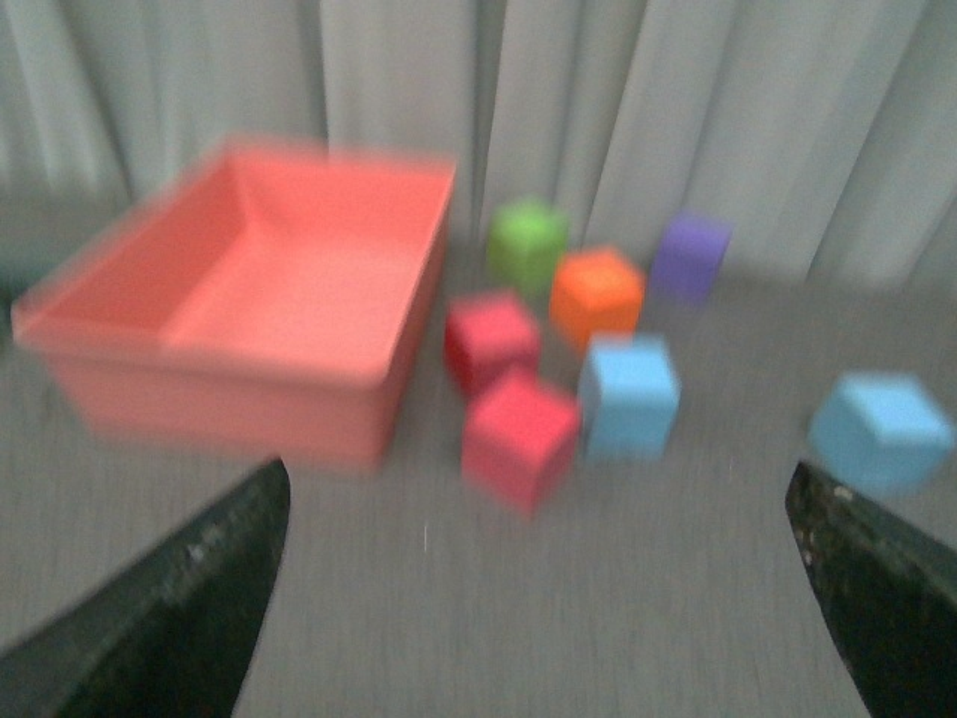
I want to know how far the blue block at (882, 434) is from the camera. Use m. Depth: 0.406 meters.
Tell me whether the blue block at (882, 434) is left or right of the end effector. Right, I think.
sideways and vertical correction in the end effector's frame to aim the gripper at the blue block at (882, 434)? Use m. Shift 0.269 meters to the right and 0.176 meters down.
